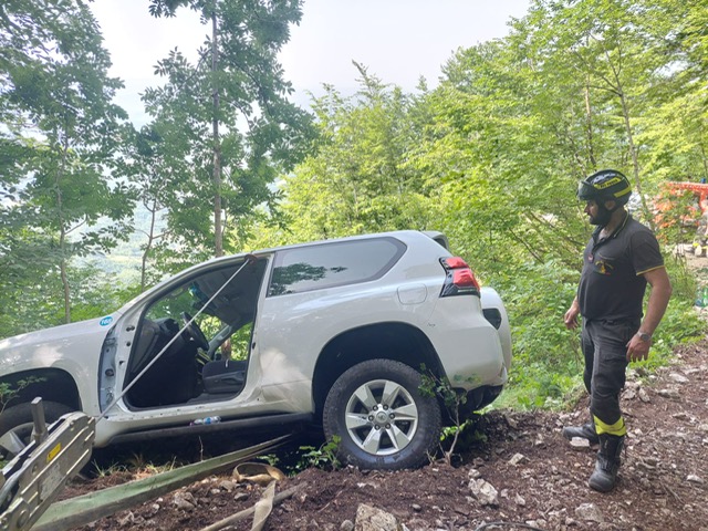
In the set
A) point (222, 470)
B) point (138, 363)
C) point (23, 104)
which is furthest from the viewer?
point (23, 104)

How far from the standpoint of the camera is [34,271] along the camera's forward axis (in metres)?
6.66

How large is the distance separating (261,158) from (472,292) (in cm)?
690

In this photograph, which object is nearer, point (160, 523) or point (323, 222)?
point (160, 523)

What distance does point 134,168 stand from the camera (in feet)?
25.9

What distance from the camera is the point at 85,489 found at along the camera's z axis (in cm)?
288

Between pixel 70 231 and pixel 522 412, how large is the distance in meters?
7.68

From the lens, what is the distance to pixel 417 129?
17.9 metres

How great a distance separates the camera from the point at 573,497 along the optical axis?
260 centimetres

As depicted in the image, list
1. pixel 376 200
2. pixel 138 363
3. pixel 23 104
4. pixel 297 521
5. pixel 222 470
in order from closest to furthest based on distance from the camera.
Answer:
1. pixel 297 521
2. pixel 222 470
3. pixel 138 363
4. pixel 23 104
5. pixel 376 200

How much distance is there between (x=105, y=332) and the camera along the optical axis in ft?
11.2

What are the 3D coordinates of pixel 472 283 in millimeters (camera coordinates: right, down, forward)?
(852, 131, 3197)

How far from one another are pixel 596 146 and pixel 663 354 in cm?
454

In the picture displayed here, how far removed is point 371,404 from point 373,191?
517 inches

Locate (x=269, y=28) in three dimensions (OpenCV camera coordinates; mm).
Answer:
(-1678, -4704, 8852)

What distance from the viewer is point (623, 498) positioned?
8.58ft

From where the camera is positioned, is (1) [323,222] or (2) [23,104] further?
(1) [323,222]

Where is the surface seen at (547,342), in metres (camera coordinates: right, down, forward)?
(2.95, 1.18, 6.82)

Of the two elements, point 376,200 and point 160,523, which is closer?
point 160,523

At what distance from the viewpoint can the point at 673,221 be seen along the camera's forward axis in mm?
8164

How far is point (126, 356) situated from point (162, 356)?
0.29 m

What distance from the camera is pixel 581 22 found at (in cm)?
704

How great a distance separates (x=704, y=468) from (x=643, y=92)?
7452 mm
